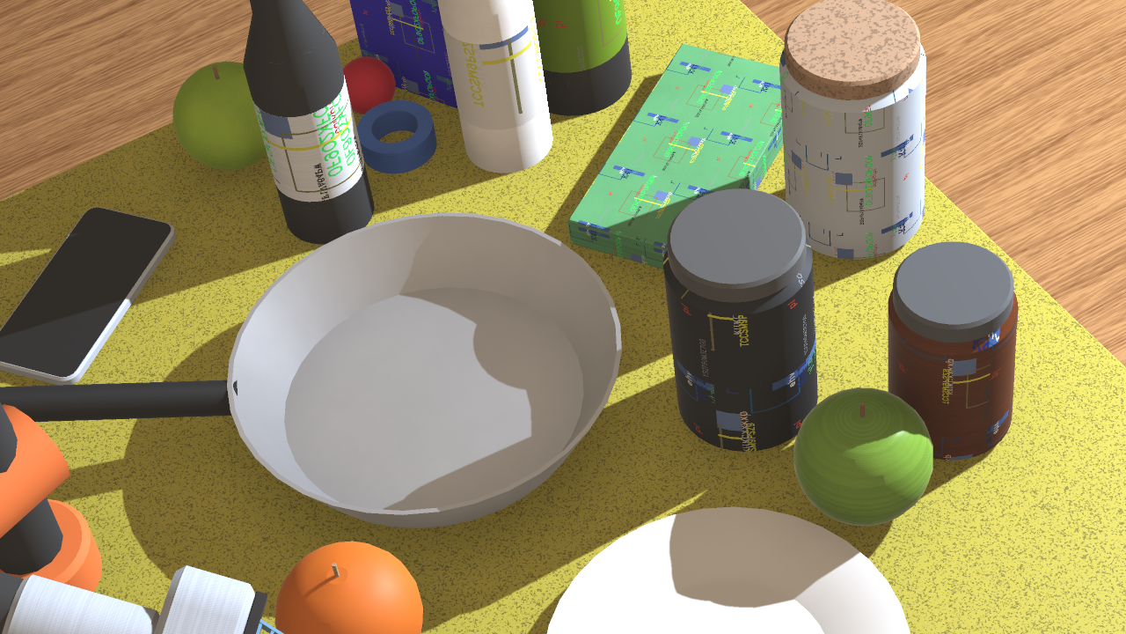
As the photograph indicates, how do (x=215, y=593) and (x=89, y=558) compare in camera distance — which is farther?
(x=89, y=558)

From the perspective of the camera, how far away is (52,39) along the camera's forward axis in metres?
2.661

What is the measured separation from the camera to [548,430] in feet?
4.642

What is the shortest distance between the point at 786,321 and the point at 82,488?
17.55 inches

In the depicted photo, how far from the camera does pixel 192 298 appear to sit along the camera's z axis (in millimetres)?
1526

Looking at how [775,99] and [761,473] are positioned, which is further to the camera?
[775,99]

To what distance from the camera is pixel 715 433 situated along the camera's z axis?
1.381 meters

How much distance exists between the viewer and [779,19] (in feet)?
8.373

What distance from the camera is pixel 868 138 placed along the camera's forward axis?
1.402 meters

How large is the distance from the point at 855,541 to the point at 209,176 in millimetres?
534

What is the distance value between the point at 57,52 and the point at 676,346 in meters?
1.474

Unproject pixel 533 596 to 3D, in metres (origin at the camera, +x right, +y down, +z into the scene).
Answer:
(-0.017, 0.160, 1.339)

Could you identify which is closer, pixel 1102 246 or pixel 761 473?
pixel 761 473

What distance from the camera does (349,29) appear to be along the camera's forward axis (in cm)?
261.7

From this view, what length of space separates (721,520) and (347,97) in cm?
37.2

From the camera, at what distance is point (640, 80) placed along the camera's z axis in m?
1.621

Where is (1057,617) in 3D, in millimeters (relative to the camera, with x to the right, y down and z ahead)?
(273, 166, 1292)
